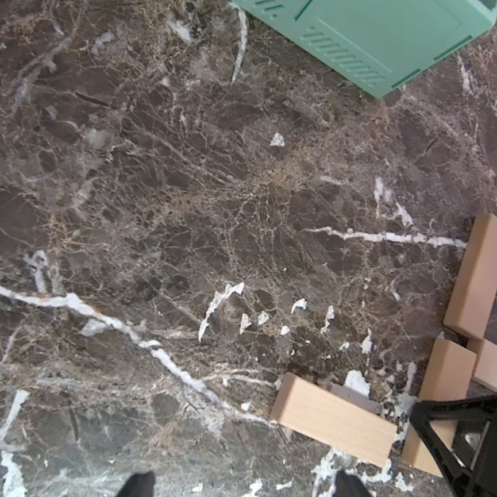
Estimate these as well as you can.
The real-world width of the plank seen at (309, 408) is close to 3 cm.
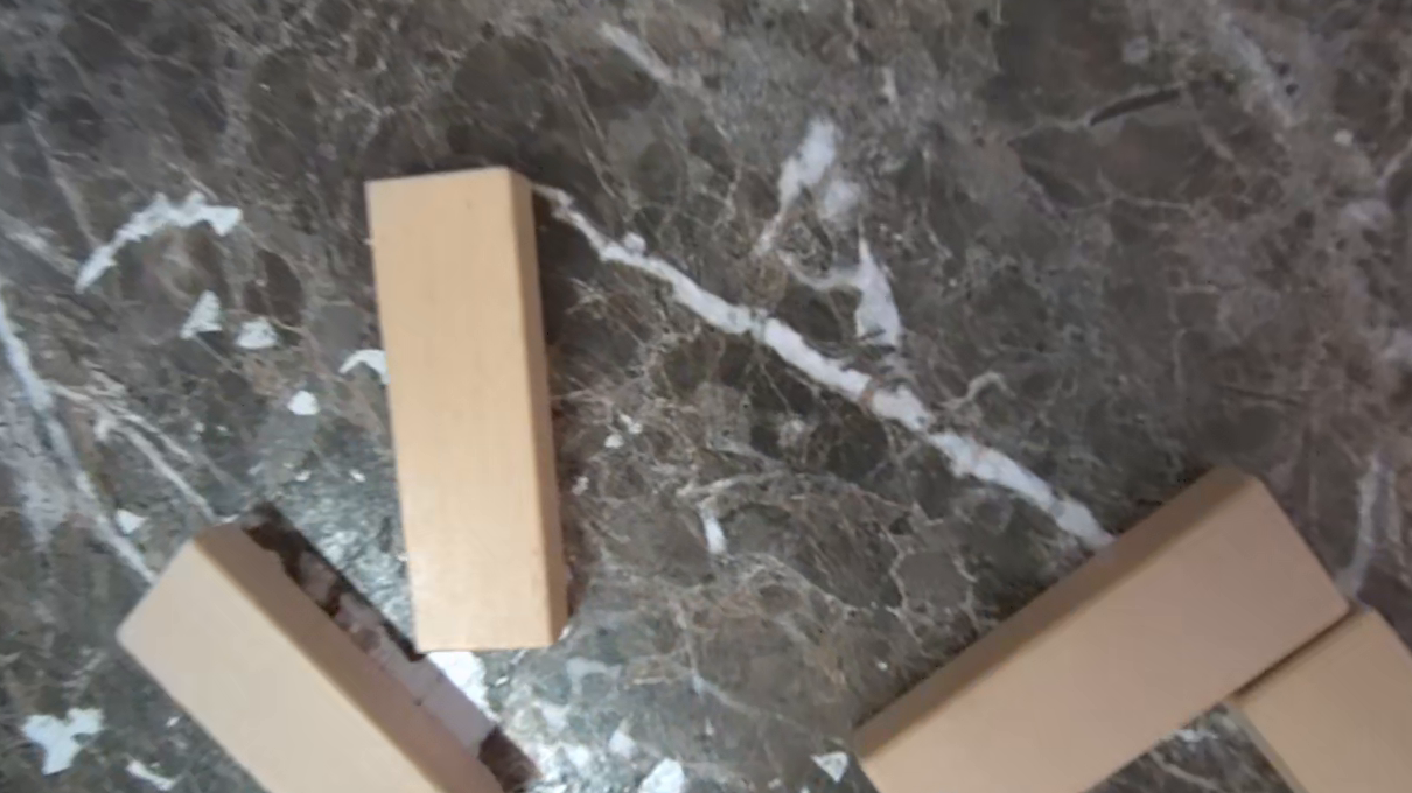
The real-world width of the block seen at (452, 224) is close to 3 cm.
